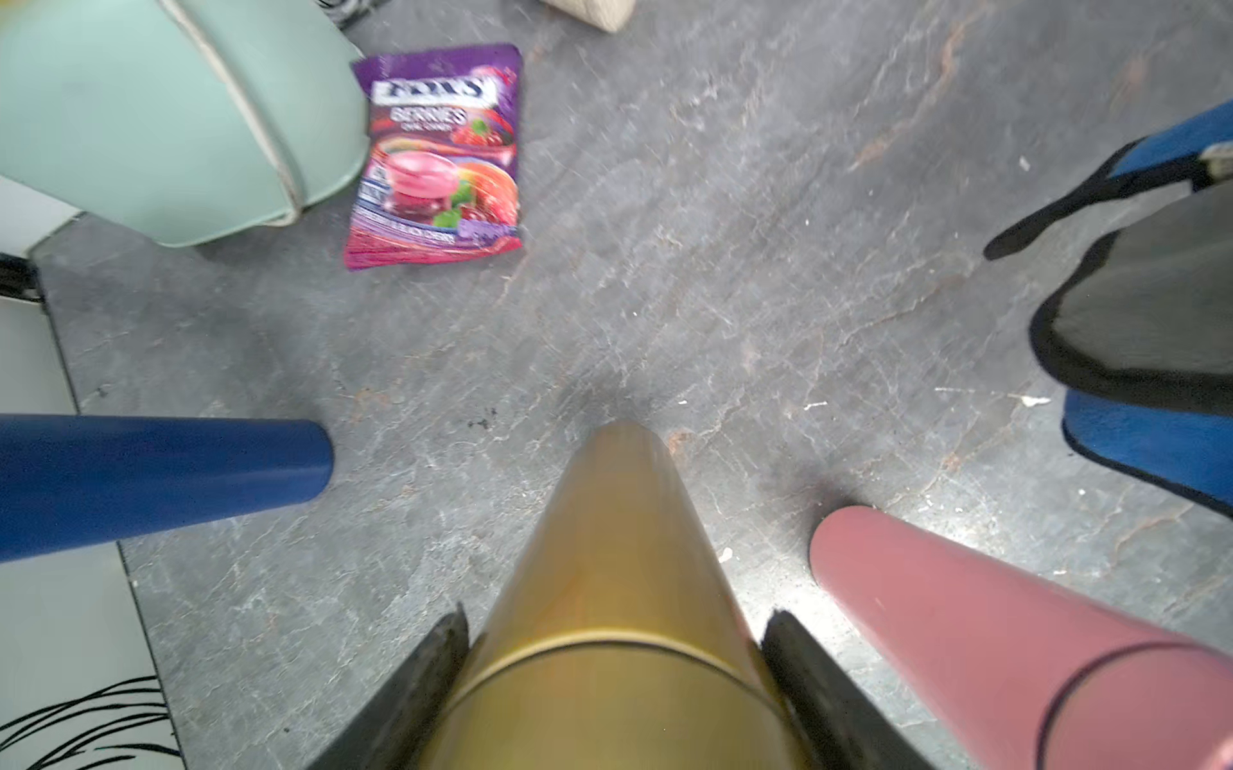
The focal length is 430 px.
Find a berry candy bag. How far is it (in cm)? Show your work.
Location: (434, 210)
Endpoints: (432, 51), (432, 263)
Size in pixels = 263 - 51 = 212 px
Actual size ≈ 16.3 cm
Depth = focal length × actual size / size in pixels = 430 × 16.3 / 212 = 33.1 cm
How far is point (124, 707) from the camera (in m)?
0.388
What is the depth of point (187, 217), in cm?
33.3
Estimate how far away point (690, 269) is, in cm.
32.2
